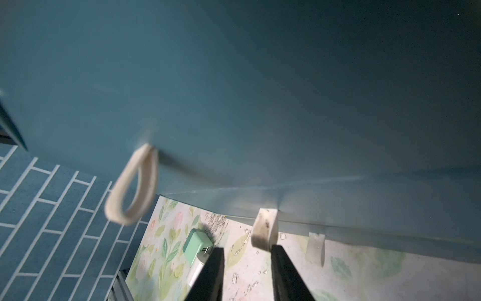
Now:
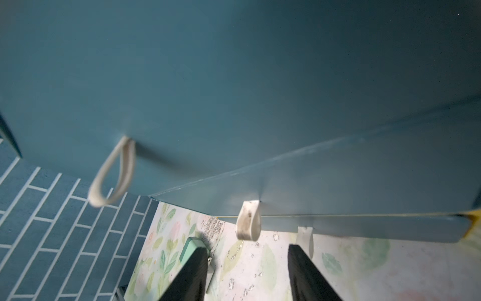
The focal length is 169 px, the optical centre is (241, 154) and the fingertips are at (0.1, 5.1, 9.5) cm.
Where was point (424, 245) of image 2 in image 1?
[442, 260]
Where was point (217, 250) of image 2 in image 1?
[221, 243]
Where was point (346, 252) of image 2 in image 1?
[357, 257]
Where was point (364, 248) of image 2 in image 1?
[377, 256]
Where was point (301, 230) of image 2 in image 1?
[312, 236]
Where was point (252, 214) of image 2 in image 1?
[270, 224]
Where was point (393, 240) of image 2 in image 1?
[409, 253]
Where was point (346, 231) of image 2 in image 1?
[360, 241]
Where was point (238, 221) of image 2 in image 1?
[253, 227]
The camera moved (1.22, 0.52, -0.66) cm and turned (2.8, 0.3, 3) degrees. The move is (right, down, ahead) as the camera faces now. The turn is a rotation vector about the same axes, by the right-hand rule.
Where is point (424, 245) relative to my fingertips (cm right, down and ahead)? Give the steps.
Same point in image 1: (442, 260)
Lens distortion: small
Corrected for the turn = (442, 260) rotated by (-2.8, -0.3, -3) degrees = (452, 260)
Disparity in x = 452 − 424 = 28 px
Pixels from centre = 452 − 241 = 211 px
Depth = (focal length × move right − pixels from centre × move ahead) ÷ disparity = (169 × 1.22 − 211 × (-0.66)) ÷ 28 = (206.18 − (-139.26)) ÷ 28 = 345.44 ÷ 28 = 12.3 cm
Right of the camera ≈ 13.4 cm
Down from the camera ≈ 6.2 cm
Offset = (right, down, depth) − fingertips = (13.4, 6.2, 12.3) − (0.1, 5.1, 9.5) = (13.3, 1.1, 2.8) cm
If I closed now, would that point be between the fingertips? no
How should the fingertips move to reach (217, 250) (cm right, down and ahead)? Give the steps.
Same point in image 1: (221, 243)
Lens distortion: small
Corrected for the turn = (221, 243) rotated by (-2.8, -0.3, -3) degrees = (225, 255)
Disparity in x = 225 − 217 = 8 px, too small to triangulate
Depth by eye ≈ 27.5 cm
Right of the camera ≈ -3.8 cm
Down from the camera ≈ 14.6 cm
Offset = (right, down, depth) − fingertips = (-3.8, 14.6, 27.5) − (0.1, 5.1, 9.5) = (-3.9, 9.5, 18.0) cm
If I closed now, would that point be between the fingertips? no
